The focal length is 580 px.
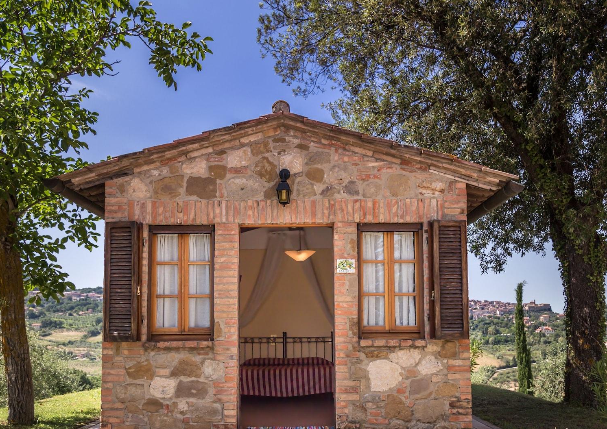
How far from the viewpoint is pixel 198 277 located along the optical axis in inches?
280

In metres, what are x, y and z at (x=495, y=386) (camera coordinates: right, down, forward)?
(4.81, 4.32, 14.47)

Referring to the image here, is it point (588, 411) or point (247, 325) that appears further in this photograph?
point (247, 325)

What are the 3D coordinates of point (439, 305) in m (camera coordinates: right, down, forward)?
(1.62, 1.08, 6.91)

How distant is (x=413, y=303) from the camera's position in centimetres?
710

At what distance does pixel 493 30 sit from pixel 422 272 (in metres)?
5.03

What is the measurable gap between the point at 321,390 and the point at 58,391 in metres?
9.08

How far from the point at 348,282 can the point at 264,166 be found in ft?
5.73

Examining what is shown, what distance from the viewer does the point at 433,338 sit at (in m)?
6.87

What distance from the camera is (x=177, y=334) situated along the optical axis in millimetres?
7043

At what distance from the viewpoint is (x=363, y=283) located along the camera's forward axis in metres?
7.13

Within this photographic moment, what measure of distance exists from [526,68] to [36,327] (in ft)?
72.9

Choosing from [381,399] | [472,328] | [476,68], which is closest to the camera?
[381,399]

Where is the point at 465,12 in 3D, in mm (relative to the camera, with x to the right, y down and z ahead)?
(2755, -3434, 9913)

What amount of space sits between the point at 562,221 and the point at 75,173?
781 cm

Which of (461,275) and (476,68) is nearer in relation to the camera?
(461,275)

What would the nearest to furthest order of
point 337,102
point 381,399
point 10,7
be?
point 381,399 < point 10,7 < point 337,102

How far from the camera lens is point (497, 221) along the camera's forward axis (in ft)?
40.5

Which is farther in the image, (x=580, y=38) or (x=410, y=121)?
(x=410, y=121)

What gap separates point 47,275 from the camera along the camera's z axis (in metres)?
9.05

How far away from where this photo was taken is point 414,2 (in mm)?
10618

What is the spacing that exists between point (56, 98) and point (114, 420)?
4.53 metres

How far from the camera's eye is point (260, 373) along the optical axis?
29.3 ft
